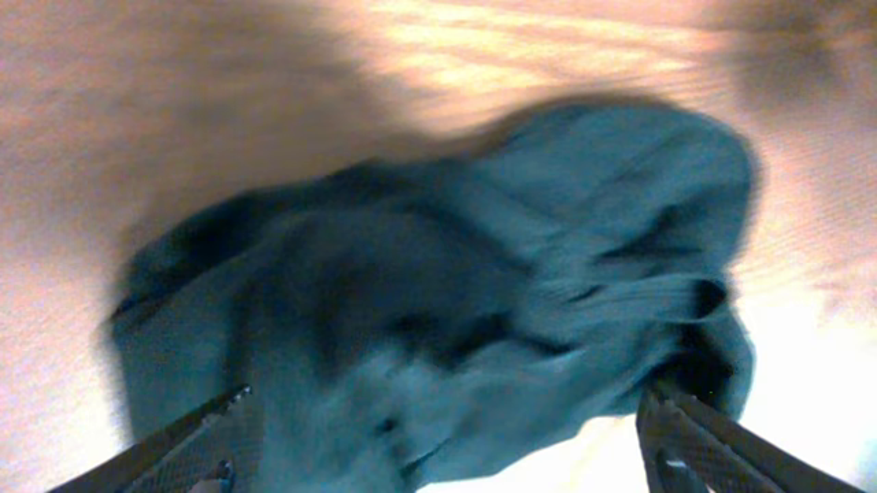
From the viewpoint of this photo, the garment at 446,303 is 7.9 inches away.
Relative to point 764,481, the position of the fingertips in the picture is higher.
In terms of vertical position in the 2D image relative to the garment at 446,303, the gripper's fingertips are further down.
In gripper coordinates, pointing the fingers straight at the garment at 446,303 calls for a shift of 0.1 inches to the right and 1.5 inches down.
